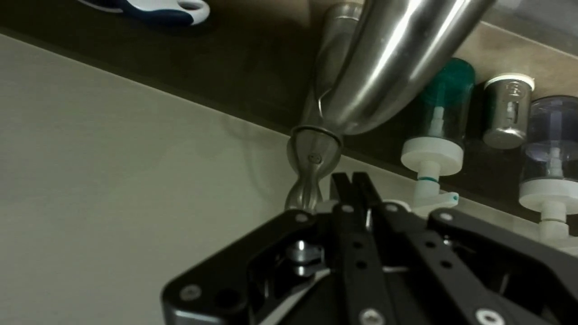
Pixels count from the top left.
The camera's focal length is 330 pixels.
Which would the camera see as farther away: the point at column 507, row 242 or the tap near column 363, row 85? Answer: The tap near column 363, row 85.
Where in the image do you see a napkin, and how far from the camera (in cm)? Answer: No napkin in view.
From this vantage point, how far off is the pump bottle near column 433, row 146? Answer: ~31.6 cm.
